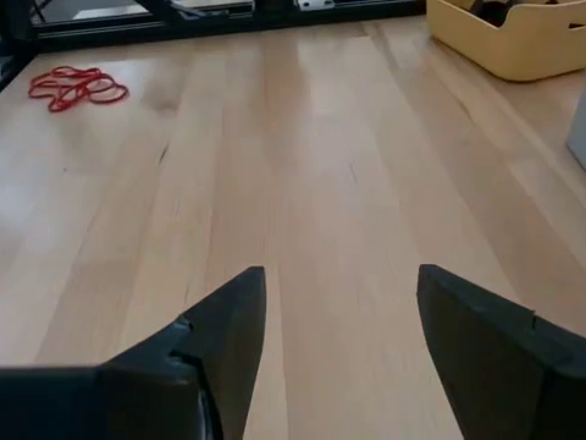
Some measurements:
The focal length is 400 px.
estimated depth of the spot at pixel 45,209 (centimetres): 32.2
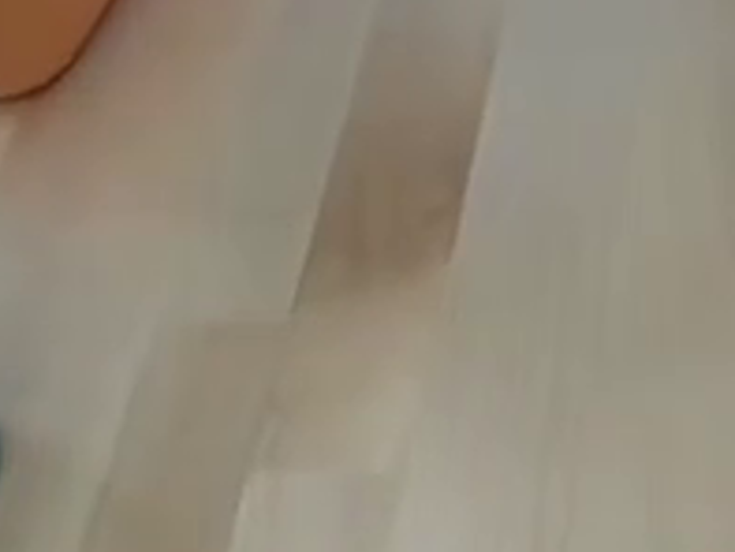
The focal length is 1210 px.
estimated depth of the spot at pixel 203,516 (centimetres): 32.7
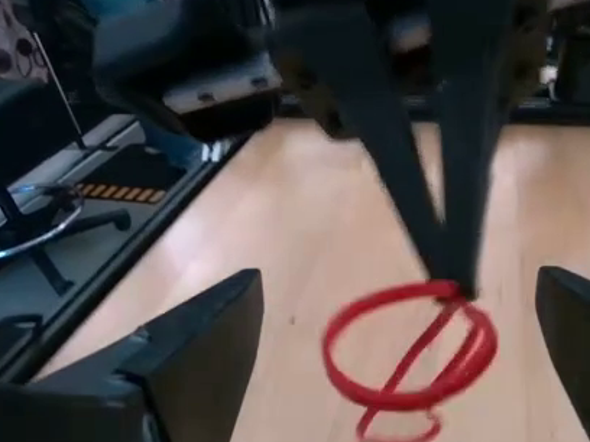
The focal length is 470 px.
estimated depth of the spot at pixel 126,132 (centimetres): 268.9
